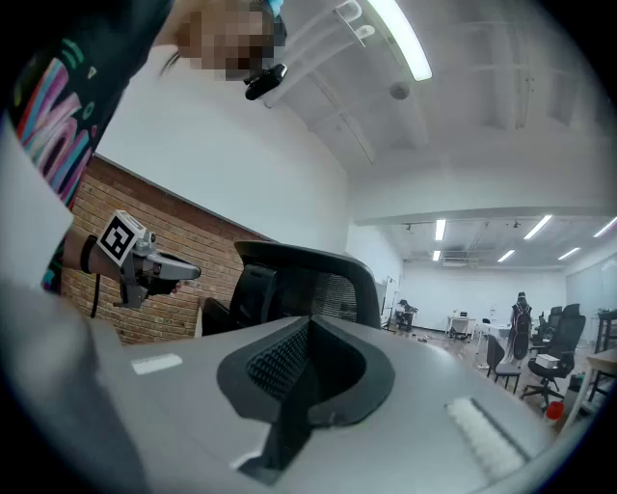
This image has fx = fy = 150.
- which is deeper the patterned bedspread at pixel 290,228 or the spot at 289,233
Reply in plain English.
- I can't see the patterned bedspread here.
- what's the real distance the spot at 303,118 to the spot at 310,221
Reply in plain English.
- Measured point to point, the spot at 303,118 and the spot at 310,221 are 1.45 m apart.
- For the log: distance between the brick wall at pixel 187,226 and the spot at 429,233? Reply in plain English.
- From the brick wall at pixel 187,226 to the spot at 429,233 it is 5.01 m.
